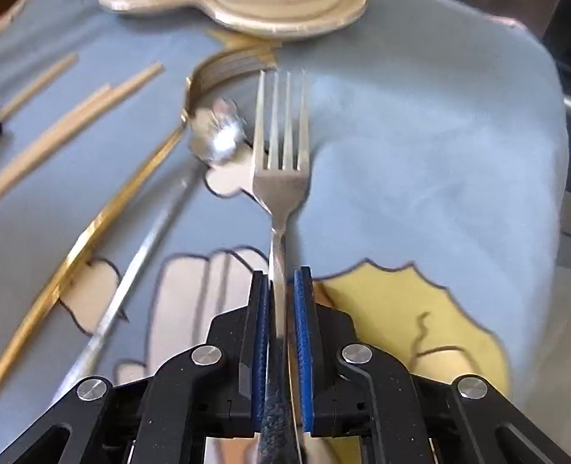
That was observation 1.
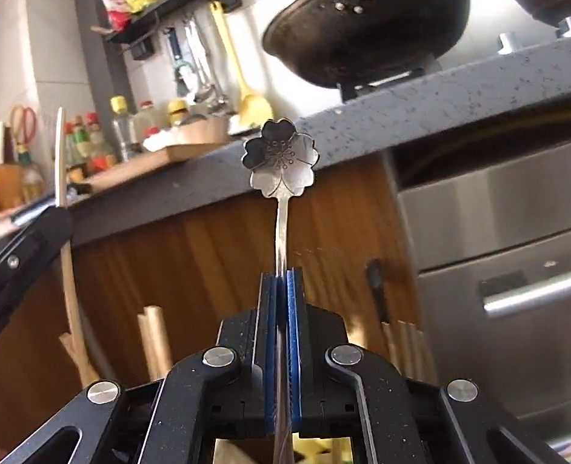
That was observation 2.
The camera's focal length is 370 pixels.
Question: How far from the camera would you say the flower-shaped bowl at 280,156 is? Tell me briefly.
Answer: Its depth is about 5.1 inches.

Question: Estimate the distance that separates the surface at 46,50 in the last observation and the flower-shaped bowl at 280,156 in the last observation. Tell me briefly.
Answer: 42.8 inches

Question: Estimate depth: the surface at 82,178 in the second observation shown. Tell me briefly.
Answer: The surface at 82,178 in the second observation shown sits about 30.4 inches away.

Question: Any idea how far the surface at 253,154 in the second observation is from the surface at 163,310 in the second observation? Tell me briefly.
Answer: ~14.2 inches

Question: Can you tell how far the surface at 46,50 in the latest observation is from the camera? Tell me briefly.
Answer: I'd estimate 32.3 inches.

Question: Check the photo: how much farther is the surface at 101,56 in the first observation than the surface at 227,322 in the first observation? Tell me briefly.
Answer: Approximately 3.7 inches.

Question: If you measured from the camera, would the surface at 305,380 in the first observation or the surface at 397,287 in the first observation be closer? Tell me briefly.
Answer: The surface at 305,380 in the first observation is closer.

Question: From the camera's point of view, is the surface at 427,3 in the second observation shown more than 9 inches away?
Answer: yes

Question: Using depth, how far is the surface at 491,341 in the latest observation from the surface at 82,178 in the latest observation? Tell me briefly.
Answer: I get 33.2 inches.

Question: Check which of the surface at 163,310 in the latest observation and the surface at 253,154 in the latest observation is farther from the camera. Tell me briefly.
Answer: The farther one is the surface at 163,310 in the latest observation.

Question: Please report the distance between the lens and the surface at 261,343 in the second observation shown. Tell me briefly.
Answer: The surface at 261,343 in the second observation shown sits about 3.6 inches away.

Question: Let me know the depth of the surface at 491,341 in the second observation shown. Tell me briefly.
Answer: The depth is 12.4 inches.

